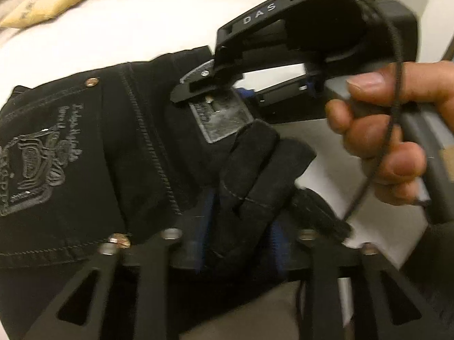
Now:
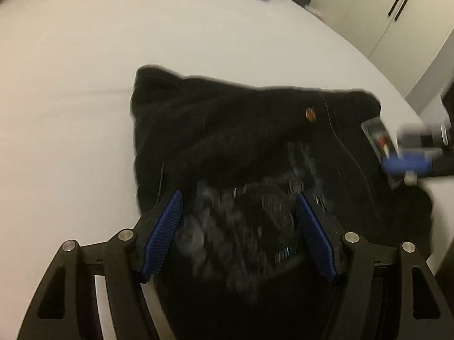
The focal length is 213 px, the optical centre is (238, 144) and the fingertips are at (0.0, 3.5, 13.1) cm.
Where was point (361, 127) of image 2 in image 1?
[179, 81]
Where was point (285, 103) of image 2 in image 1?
[78, 79]
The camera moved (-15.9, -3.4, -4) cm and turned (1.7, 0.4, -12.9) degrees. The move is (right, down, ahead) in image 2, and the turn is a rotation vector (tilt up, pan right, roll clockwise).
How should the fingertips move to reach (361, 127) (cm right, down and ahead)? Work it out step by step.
In image 1: (179, 81)
Lens distortion: too large to triangulate
Depth ~ 19.5 cm
Right of the camera ~ 12.7 cm
Down from the camera ~ -1.8 cm
Offset = (right, down, depth) - fingertips = (12.7, -1.8, 19.5) - (0.0, 3.5, 13.1) = (12.7, -5.3, 6.4) cm
Between the fingers? no
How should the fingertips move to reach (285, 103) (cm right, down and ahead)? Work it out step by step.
In image 1: (78, 79)
Lens distortion: too large to triangulate
Depth ~ 18.0 cm
Right of the camera ~ 4.1 cm
Down from the camera ~ -3.6 cm
Offset = (right, down, depth) - fingertips = (4.1, -3.6, 18.0) - (0.0, 3.5, 13.1) = (4.1, -7.1, 4.9) cm
Between the fingers? no
